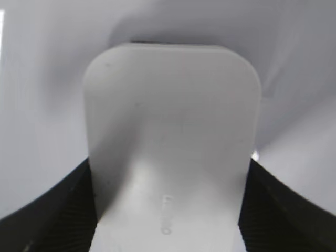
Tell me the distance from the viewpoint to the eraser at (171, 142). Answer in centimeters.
It's about 9.4 centimeters away.
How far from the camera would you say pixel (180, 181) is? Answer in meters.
Looks like 0.099 meters.
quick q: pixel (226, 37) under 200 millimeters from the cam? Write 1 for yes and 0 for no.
1
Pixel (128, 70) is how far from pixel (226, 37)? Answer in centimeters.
Roughly 4.9 centimeters.
